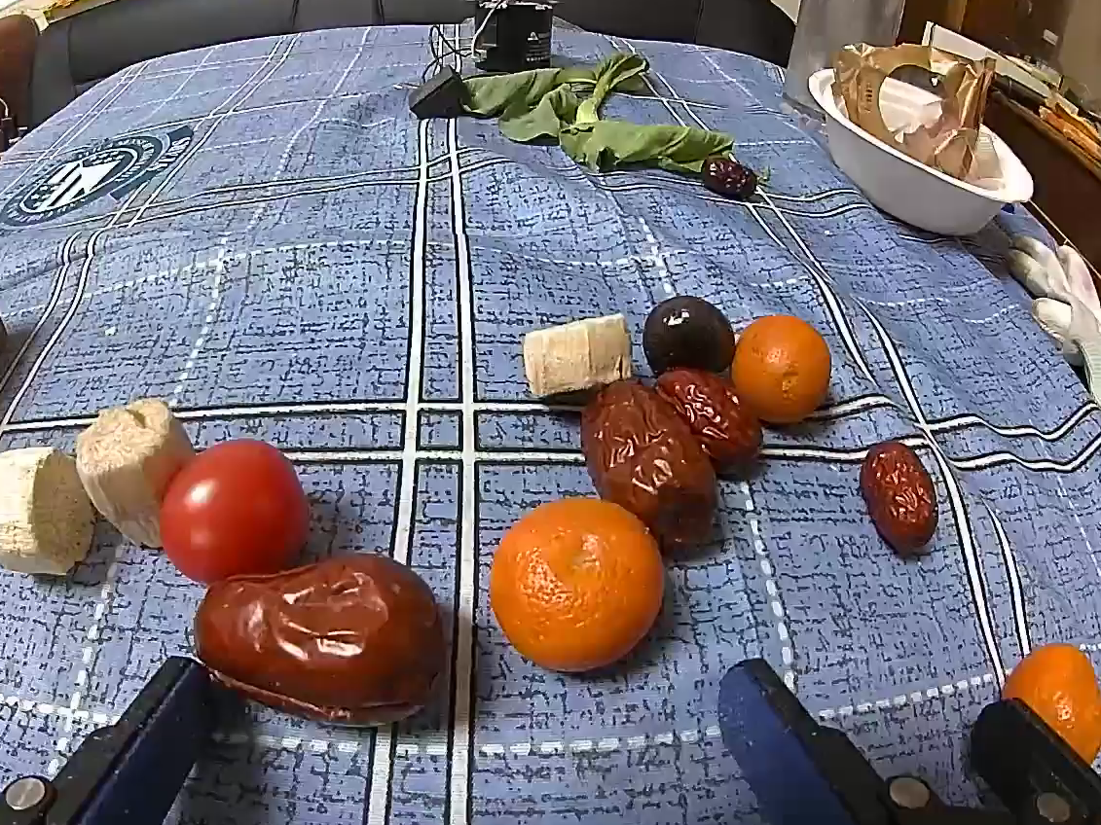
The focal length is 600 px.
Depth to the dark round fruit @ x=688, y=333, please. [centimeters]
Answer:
Roughly 15.1 cm from the viewpoint.
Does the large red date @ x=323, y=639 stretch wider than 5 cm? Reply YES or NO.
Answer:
NO
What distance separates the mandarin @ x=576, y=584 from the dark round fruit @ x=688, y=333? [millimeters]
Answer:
The distance is about 87 mm.
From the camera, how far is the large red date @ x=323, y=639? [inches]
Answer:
About 3.6 in.
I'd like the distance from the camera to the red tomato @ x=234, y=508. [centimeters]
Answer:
11.0 cm or so.
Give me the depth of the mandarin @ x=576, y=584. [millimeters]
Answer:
The mandarin @ x=576, y=584 sits about 101 mm away.
